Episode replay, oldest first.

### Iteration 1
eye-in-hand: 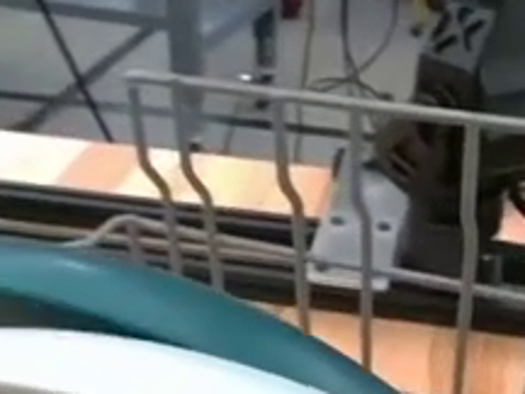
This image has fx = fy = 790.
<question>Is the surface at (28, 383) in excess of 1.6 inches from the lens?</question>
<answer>Yes.</answer>
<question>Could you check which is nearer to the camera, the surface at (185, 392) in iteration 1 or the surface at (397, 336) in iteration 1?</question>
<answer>surface at (185, 392) in iteration 1</answer>

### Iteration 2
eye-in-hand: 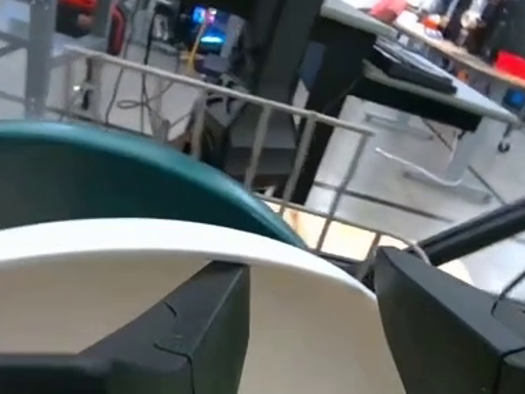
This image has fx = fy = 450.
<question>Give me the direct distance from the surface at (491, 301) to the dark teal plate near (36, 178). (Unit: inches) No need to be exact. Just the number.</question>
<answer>5</answer>
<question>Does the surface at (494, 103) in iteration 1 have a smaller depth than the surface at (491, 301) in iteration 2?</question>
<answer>No.</answer>
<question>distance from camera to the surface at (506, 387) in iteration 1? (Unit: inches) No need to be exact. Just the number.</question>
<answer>16</answer>
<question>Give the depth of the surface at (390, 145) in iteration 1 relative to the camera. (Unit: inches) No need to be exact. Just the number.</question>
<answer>17</answer>
